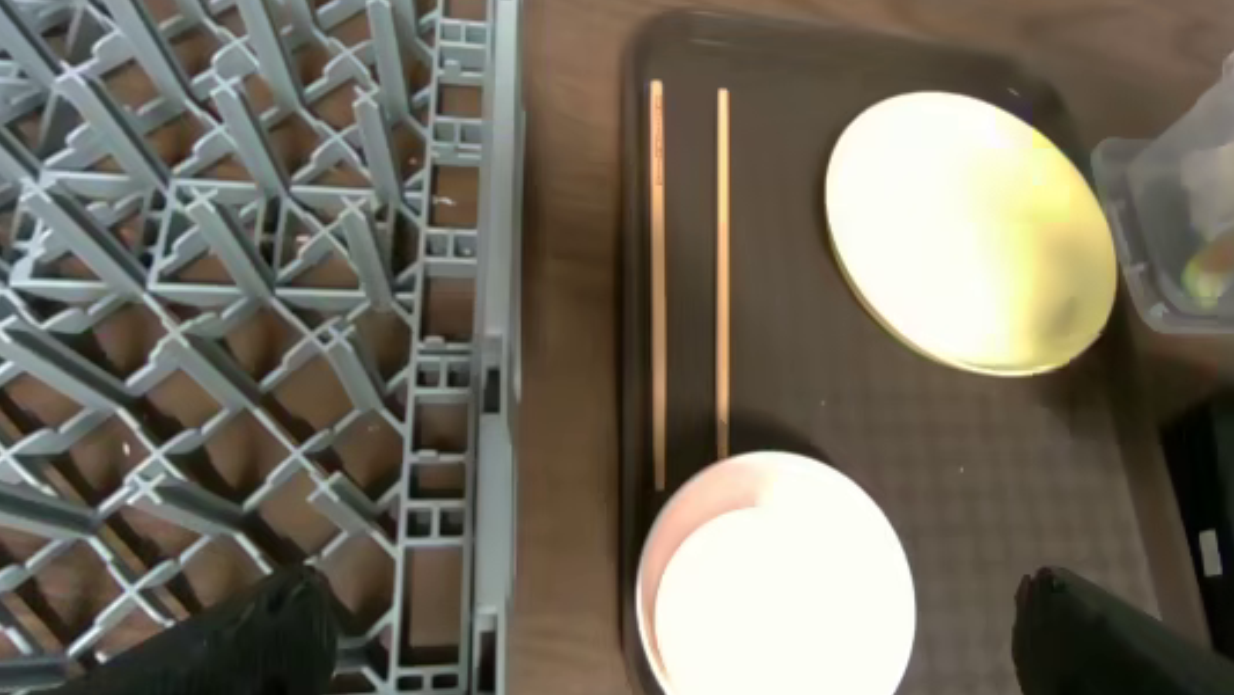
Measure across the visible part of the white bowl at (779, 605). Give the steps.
Physical span ≈ 11.7 cm
Opposite edges: (635, 604), (915, 604)
Span in pixels = 915 - 635 = 280 px
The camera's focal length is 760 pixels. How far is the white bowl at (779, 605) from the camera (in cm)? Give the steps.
Distance = focal length × physical span / span in pixels = 760 × 11.7 / 280 = 31.8 cm
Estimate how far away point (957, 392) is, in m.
0.410
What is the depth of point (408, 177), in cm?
38.5
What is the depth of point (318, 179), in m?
0.370
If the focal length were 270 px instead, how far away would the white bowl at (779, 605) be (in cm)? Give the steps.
Distance = focal length × physical span / span in pixels = 270 × 11.7 / 280 = 11.3 cm
